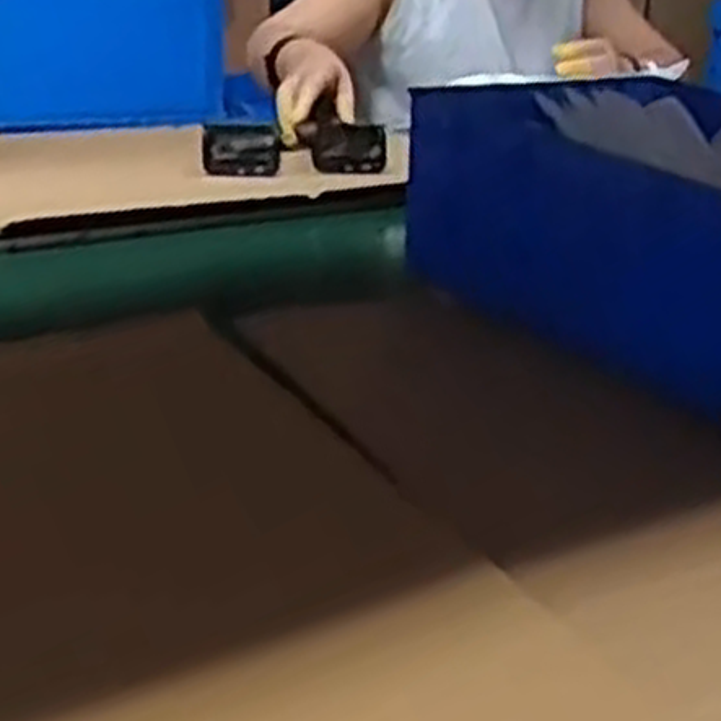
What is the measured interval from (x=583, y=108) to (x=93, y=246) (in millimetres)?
468

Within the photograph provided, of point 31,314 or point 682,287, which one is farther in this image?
point 31,314

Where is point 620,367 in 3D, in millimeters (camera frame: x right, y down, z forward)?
(188, 4, 898)

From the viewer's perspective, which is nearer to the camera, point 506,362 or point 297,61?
point 506,362

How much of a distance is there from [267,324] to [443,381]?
203 millimetres

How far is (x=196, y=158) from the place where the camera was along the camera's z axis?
1336 millimetres

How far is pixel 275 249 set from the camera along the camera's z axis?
1183 mm

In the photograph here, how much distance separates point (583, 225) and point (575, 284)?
4.4 cm

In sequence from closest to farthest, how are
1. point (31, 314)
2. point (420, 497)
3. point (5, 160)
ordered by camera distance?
point (420, 497) < point (31, 314) < point (5, 160)

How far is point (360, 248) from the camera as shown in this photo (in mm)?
1180

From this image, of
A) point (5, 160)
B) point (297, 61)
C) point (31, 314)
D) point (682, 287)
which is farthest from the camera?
point (297, 61)

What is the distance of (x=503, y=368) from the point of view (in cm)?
91.3

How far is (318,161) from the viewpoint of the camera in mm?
1339

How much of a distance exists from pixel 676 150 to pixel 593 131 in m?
0.067

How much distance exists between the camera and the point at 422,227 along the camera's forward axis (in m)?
1.022

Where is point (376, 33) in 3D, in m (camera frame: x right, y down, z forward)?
(0.027, -0.460, 1.841)

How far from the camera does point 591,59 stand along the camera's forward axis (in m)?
1.671

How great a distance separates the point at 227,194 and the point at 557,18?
79.1 centimetres

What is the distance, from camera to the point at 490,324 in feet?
3.212

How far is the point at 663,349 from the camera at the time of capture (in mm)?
865

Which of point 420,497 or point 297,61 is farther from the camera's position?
point 297,61

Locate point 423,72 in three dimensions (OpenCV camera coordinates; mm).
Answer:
(95, -411, 1853)

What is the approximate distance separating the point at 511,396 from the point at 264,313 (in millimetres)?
295
